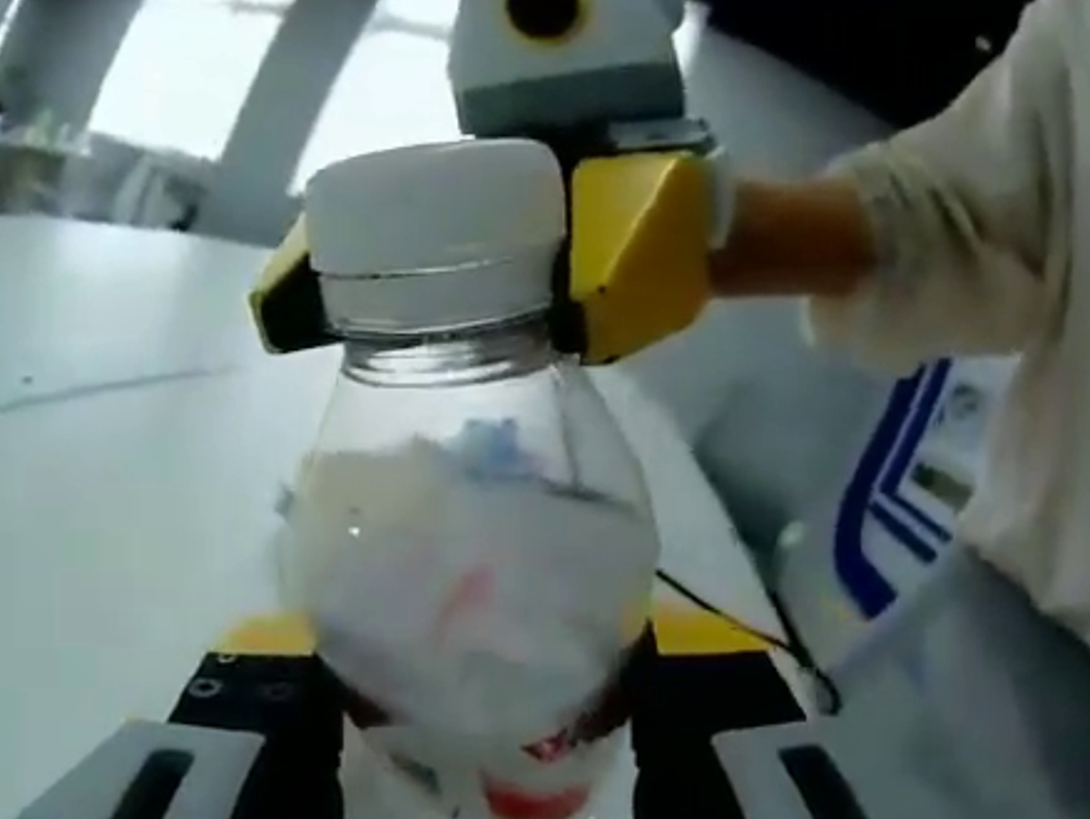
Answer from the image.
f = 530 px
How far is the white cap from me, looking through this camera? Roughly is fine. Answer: 6 cm
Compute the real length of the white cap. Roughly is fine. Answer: 4 cm
